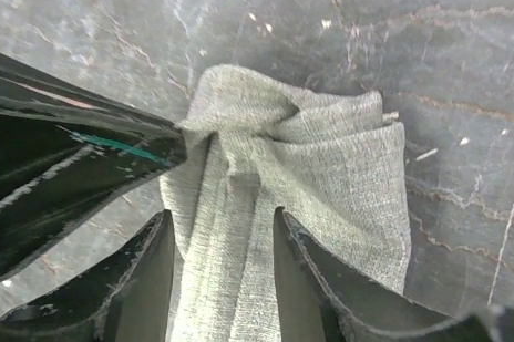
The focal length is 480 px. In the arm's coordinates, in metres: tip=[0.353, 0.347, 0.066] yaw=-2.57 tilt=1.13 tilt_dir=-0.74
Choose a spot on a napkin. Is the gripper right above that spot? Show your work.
Napkin: pixel (281, 137)
Spot straight below the gripper: (287, 228)
Error right in the picture: about 0.008 m
Error up in the picture: about 0.031 m
Picture right, in the arm's axes = (cos(yaw), sin(yaw)) = (cos(-2.57), sin(-2.57)) = (-0.841, -0.541)
Picture up, in the arm's axes = (-sin(yaw), cos(yaw)) = (0.541, -0.841)
Move = error right * picture right + error up * picture up = 0.008 * (-0.841, -0.541) + 0.031 * (0.541, -0.841) = (0.010, -0.030) m
New position = tip + move = (0.353, 0.347) + (0.010, -0.030) = (0.363, 0.317) m
Length of the move = sqrt(0.010^2 + (-0.030)^2) = 0.032 m
Lined up (within 0.02 m)? 0.032 >= 0.02, so no
